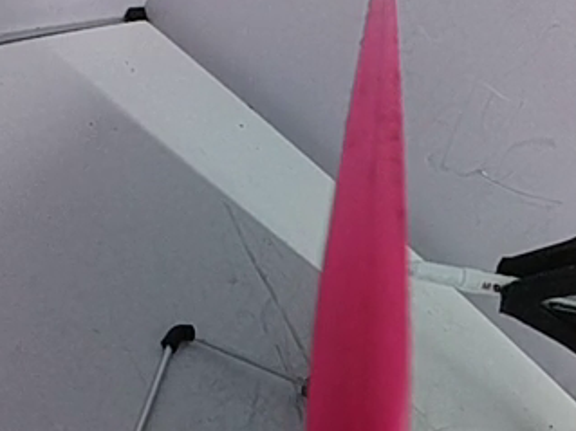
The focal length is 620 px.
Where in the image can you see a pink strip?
[358, 410]

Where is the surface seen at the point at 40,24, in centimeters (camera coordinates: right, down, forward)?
(-25.8, -20.1, 58.8)

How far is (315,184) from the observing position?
0.65m

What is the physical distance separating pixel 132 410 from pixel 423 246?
1.454 ft

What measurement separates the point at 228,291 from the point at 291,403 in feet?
0.32

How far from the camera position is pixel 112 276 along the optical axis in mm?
398

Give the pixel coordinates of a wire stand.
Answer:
(139, 426)

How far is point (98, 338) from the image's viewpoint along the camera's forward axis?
0.36 m

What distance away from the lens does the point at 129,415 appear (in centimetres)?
32.8

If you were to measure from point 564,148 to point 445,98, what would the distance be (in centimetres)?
13.8

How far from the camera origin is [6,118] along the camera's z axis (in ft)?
1.48

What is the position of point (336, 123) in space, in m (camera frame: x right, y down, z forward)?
(0.054, -0.105, 0.692)

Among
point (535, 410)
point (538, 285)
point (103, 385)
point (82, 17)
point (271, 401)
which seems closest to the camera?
point (538, 285)

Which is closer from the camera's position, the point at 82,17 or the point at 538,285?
the point at 538,285

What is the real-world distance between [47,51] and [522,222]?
52.2 centimetres

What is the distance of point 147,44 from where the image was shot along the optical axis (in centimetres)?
66.7

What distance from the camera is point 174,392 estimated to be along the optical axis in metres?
0.36

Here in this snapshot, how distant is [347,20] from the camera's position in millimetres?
653

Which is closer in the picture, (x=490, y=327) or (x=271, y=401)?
(x=271, y=401)
